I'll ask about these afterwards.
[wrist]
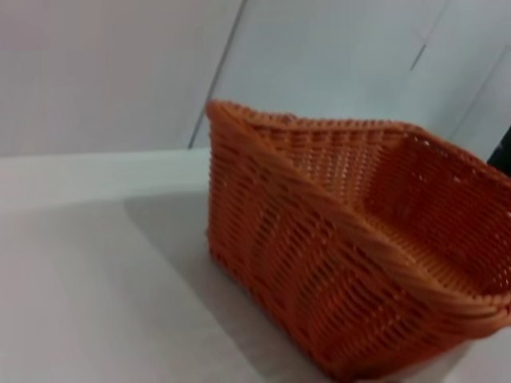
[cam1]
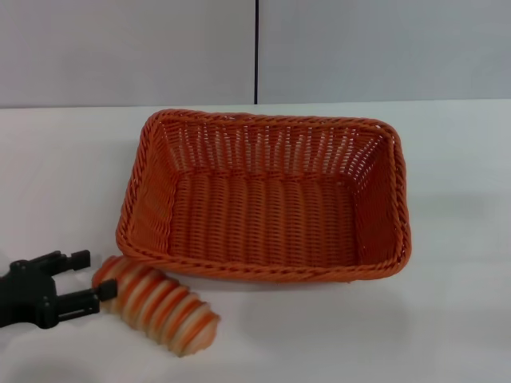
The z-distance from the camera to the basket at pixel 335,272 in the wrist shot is 9 inches.
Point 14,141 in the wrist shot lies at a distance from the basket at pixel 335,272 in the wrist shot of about 10 inches.
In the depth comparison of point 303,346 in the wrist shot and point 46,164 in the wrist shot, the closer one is point 303,346 in the wrist shot.
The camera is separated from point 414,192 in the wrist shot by 18 inches.
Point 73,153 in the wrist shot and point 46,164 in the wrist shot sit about 1 inch from each other.
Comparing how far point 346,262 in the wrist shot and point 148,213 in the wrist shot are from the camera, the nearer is point 346,262 in the wrist shot.
